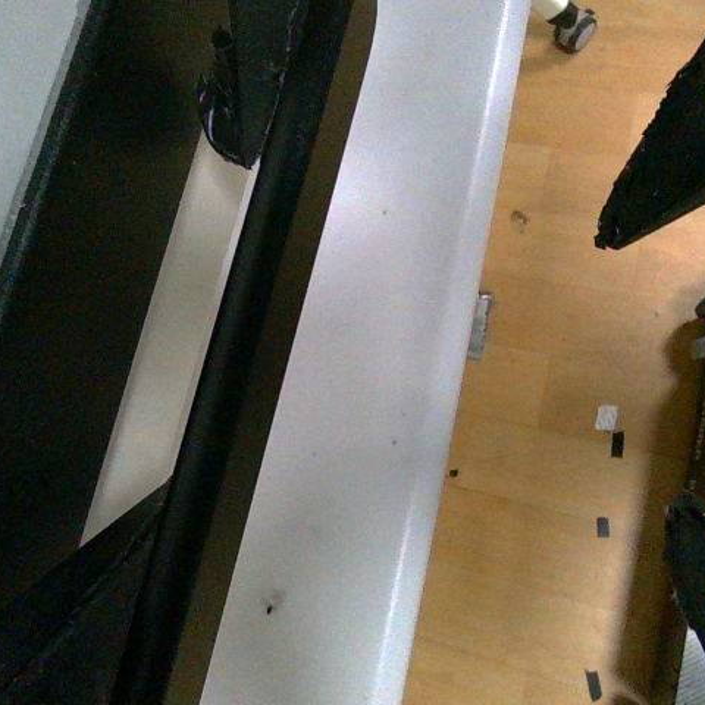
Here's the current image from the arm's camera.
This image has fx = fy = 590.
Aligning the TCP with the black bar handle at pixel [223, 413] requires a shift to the left.
